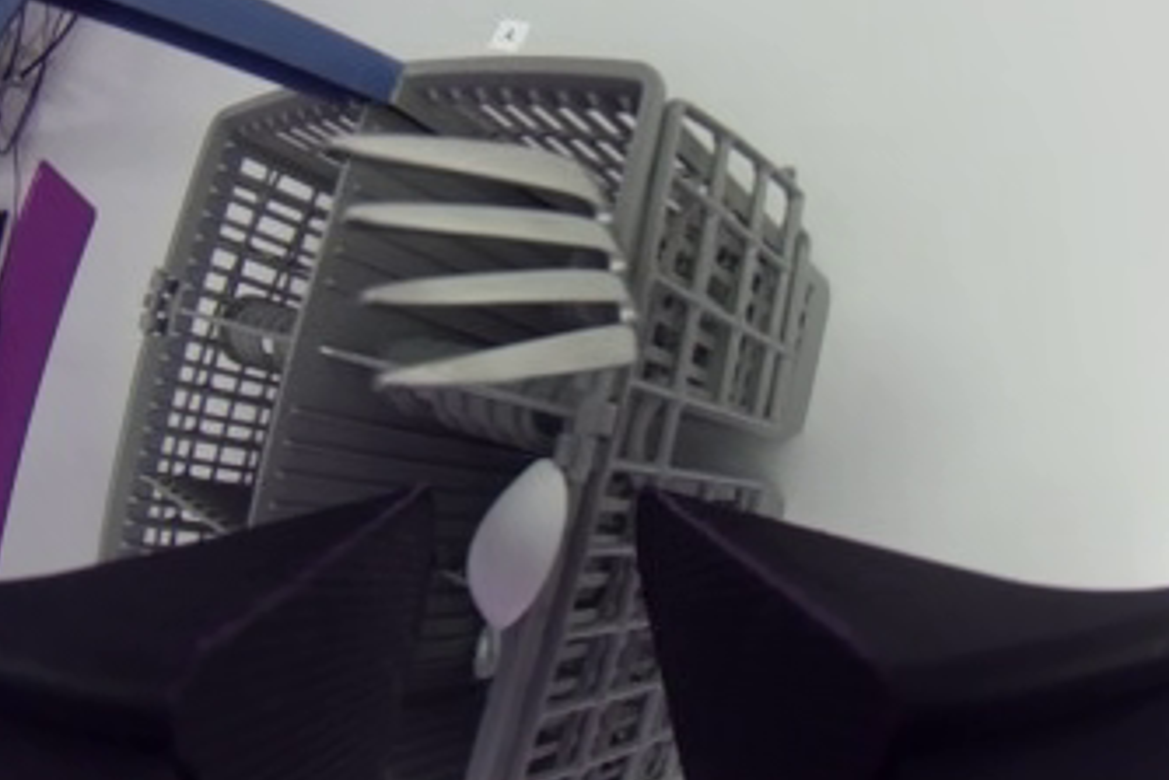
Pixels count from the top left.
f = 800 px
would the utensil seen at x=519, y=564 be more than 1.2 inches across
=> no
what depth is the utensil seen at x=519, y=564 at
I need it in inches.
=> Estimated at 4.6 inches.
